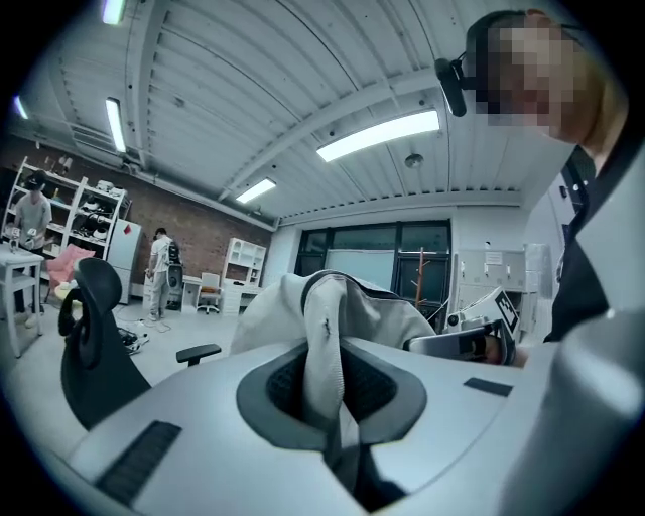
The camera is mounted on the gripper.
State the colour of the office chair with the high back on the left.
The office chair on the left is black.
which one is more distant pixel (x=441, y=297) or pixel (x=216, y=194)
Pixel (x=216, y=194)
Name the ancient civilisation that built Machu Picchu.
The Inca
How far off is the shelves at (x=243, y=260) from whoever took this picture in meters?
3.96 meters
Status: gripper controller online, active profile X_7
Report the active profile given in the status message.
X_7
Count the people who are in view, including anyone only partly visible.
There are three people in view.
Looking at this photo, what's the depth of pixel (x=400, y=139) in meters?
1.43 meters
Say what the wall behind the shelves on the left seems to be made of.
Brown brick
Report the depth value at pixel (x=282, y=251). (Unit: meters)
4.44 meters
